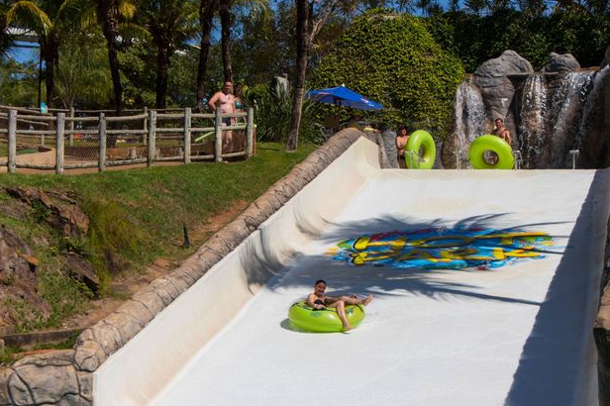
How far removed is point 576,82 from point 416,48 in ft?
19.2

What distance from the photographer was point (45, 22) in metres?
33.8

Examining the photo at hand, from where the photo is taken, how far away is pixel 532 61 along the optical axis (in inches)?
1489

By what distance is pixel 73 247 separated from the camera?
49.3ft

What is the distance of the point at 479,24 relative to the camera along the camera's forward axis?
38.6m

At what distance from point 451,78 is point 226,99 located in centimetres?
1394

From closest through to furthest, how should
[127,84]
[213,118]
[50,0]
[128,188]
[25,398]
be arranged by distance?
[25,398], [128,188], [213,118], [50,0], [127,84]

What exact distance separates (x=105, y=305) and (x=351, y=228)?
6852 mm

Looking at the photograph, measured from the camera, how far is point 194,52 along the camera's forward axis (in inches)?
2071

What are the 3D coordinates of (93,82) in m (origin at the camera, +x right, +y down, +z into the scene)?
(-12.23, -6.96, 57.24)

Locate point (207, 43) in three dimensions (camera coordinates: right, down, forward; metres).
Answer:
(-2.89, -4.74, 29.43)

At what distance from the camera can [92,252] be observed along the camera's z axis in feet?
49.9

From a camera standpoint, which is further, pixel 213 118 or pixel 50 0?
pixel 50 0

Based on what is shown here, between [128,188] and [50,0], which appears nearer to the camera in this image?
[128,188]

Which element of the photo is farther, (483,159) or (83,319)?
(483,159)

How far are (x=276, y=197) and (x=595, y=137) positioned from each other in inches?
637

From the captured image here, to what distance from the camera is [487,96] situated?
35.6 metres

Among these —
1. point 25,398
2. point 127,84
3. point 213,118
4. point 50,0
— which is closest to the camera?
point 25,398

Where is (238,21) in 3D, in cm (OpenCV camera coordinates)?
(-329, -893, 4886)

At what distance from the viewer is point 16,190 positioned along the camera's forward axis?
15.5m

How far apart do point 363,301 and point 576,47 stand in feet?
84.0

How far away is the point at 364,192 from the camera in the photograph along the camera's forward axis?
900 inches

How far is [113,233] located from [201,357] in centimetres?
326
